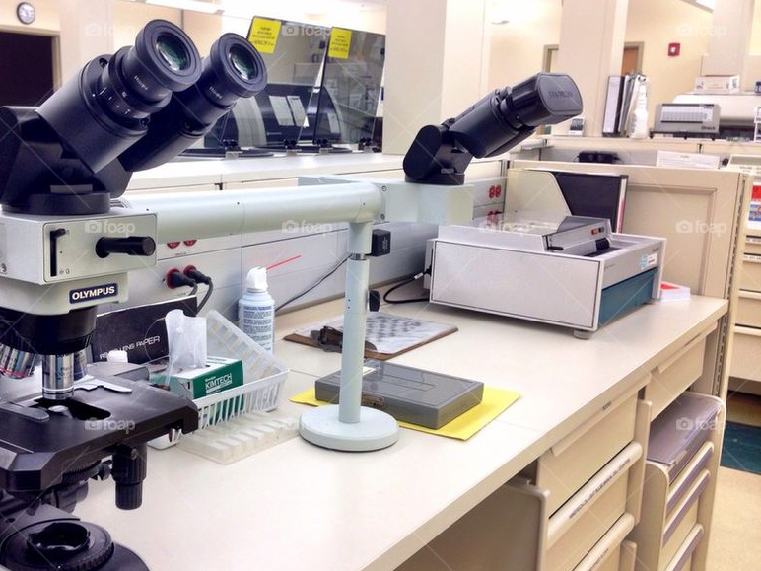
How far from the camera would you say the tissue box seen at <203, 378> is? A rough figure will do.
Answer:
5 feet
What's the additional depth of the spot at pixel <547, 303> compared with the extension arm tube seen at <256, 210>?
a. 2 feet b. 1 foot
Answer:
a.
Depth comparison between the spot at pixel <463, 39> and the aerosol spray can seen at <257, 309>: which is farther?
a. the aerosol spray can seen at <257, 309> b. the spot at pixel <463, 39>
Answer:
b.
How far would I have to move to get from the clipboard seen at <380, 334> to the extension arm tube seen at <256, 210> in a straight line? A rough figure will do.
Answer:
2 feet
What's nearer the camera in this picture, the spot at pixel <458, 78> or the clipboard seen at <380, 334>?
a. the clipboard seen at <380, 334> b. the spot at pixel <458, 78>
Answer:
a.
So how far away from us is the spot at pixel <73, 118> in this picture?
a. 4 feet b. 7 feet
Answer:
a.
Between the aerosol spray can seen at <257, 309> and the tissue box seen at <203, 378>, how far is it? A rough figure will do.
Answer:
1 foot
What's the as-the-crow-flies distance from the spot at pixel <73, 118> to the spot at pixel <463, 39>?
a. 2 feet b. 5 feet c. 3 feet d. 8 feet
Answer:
b.
